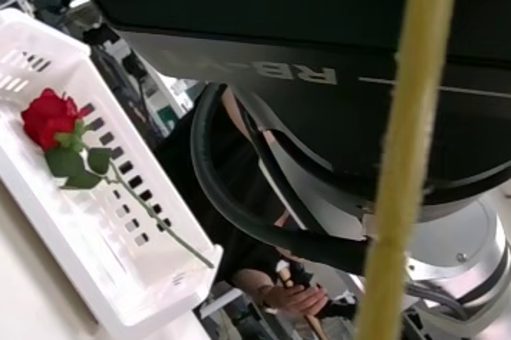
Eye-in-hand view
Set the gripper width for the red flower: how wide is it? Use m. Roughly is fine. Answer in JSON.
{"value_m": 0.07}
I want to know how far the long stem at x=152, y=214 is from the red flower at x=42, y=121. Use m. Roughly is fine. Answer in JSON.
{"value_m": 0.20}
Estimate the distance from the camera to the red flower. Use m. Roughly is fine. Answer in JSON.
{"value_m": 0.70}
